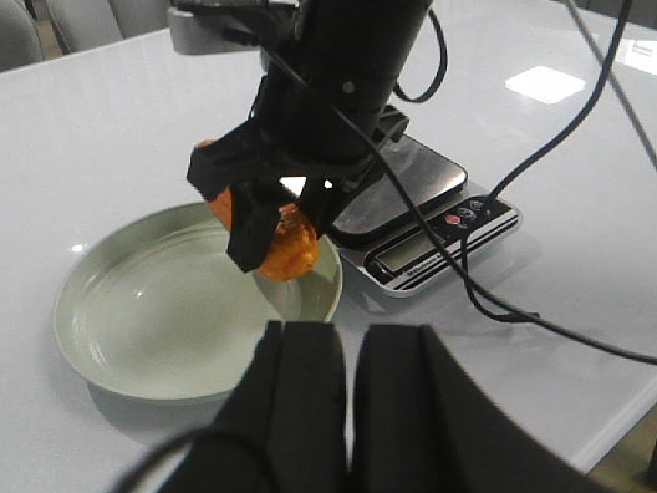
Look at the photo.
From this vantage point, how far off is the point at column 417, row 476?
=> 79 millimeters.
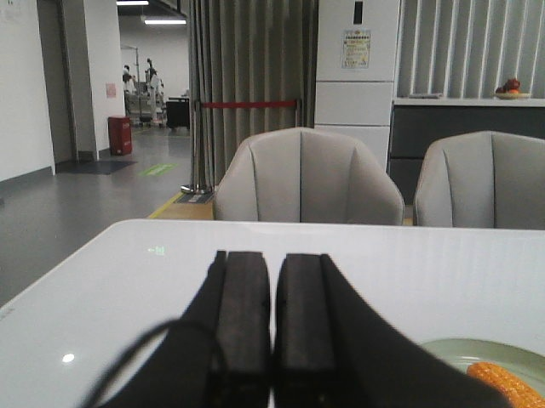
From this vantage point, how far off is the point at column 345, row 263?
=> 707 millimeters.
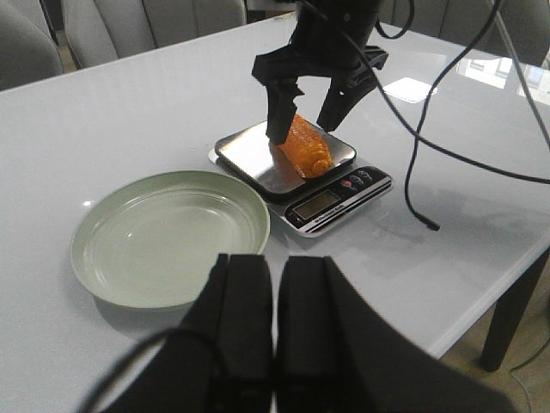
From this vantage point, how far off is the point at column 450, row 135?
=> 616 millimeters.
